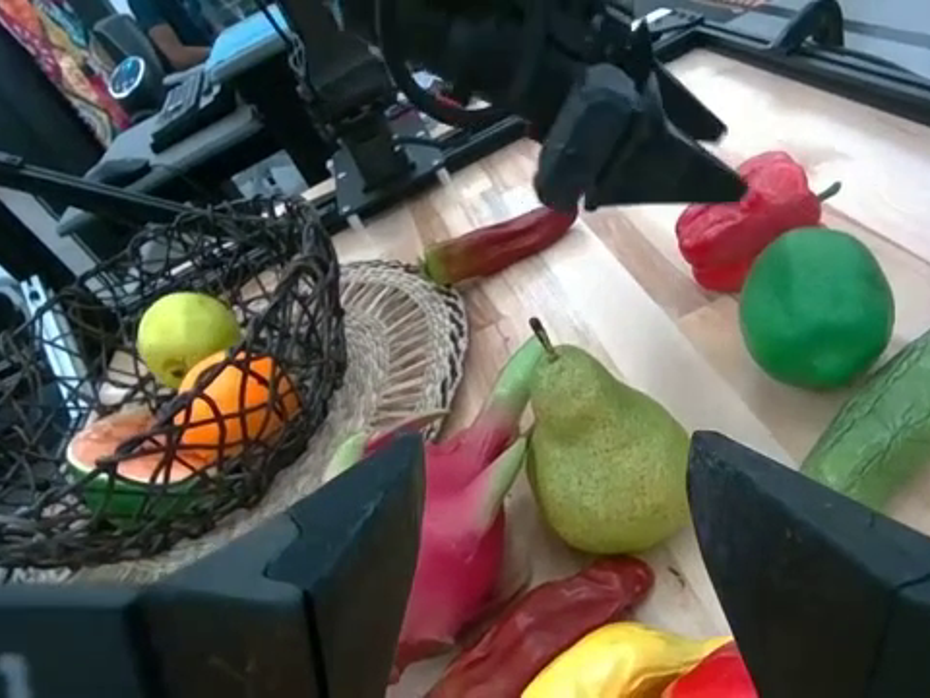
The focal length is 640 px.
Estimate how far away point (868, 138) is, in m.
0.448
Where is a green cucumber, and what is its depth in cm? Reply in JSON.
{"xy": [899, 417], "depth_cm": 24.9}
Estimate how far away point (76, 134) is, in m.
3.528
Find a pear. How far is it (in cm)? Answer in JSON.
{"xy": [611, 443], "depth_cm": 26.3}
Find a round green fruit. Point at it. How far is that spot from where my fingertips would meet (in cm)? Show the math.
Where the fingertips would meet: at (562, 467), depth: about 10.9 cm
Round green fruit: at (816, 293), depth: about 28.3 cm
Forward = object depth - fingertip depth = 28.3 - 10.9 = 17.4 cm
Right of the fingertips: about 13.0 cm
Down from the fingertips: about -4.8 cm
Distance = sqrt(forward^2 + right^2 + down^2) = sqrt(17.4^2 + 13.0^2 + (-4.8)^2) = 22.2 cm
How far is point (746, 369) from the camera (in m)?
0.343
